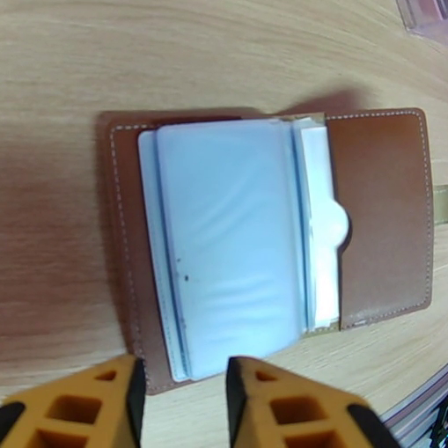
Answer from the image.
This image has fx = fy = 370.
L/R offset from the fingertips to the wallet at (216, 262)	Right 1.1 cm.
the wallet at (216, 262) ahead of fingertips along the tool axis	4.7 cm.
